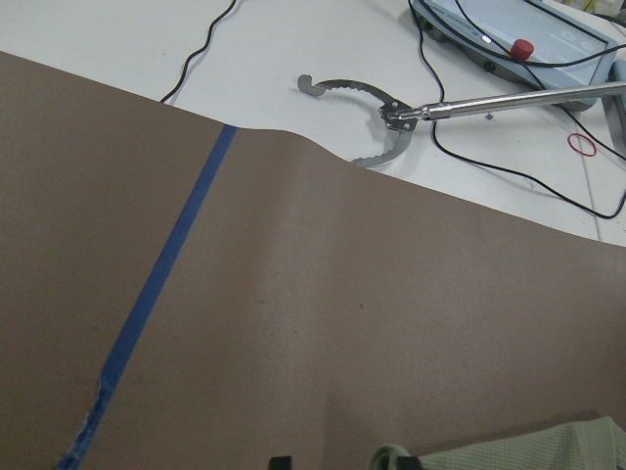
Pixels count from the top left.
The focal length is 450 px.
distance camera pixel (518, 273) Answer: Roughly 323 millimeters.
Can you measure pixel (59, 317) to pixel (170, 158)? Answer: Roughly 126 millimeters.
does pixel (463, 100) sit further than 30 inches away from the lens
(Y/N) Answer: N.
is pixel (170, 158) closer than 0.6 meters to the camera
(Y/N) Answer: Y.
